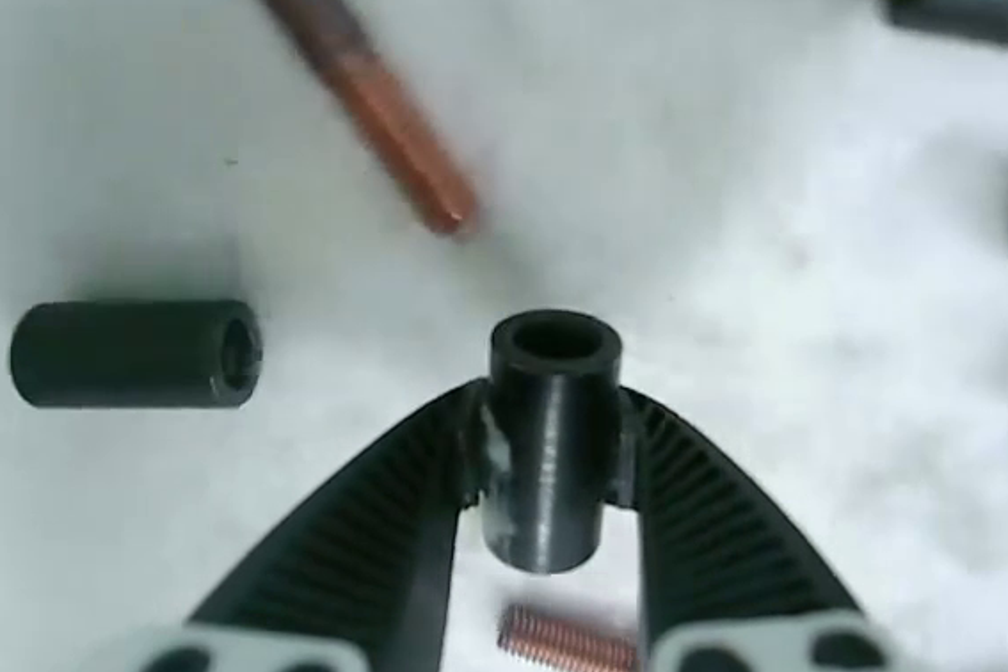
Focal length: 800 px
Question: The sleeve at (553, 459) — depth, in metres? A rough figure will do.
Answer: 0.11 m, roughly.

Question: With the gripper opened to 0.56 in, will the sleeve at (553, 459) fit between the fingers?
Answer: No

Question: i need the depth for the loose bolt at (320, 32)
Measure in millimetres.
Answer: The depth is 104 mm.

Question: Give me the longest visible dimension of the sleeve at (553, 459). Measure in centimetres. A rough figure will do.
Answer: 4 cm.

